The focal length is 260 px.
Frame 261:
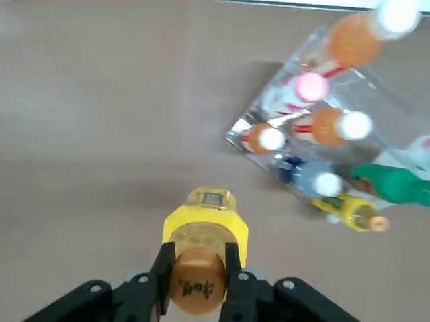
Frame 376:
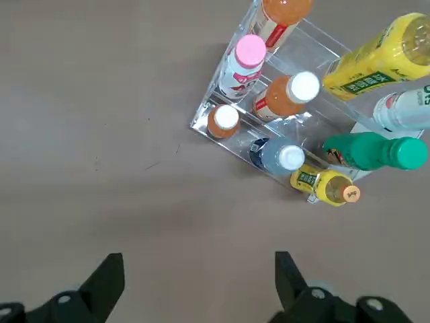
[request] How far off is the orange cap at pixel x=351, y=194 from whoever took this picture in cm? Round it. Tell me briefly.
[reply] Depth: 43cm.
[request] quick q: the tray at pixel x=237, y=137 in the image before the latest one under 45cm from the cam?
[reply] no
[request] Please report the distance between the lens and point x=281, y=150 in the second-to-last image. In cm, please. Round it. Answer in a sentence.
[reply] That's 65cm.
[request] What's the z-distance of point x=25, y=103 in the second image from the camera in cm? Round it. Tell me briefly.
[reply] 60cm from the camera.
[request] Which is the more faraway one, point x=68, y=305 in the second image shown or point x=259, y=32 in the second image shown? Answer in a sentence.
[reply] Point x=259, y=32 in the second image shown is the farther one.
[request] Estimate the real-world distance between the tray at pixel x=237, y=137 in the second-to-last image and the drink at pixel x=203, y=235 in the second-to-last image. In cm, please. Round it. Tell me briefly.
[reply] About 50cm, straight-line.
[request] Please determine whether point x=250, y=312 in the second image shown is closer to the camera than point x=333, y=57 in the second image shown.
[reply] no
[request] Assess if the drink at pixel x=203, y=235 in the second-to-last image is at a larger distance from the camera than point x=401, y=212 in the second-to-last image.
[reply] no
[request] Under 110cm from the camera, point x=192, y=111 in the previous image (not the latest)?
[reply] yes
